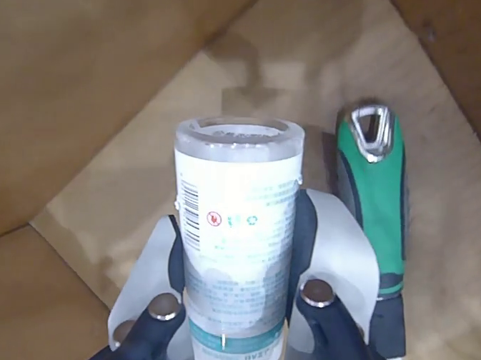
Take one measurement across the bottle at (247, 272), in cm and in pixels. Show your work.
Actual span: about 3.6 cm
Edge pixels: (185, 269), (287, 275)
Span in the image = sqrt((287 - 185)^2 + (275 - 269)^2) = 102 px
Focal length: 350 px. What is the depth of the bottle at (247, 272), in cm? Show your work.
Depth = focal length * actual span / span in the image = 350 * 3.6 / 102 = 12.4 cm
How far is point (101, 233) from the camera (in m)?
0.215
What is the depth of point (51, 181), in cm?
18.7
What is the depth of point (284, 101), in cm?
17.6
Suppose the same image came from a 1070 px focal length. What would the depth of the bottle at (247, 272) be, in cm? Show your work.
Depth = focal length * actual span / span in the image = 1070 * 3.6 / 102 = 37.8 cm
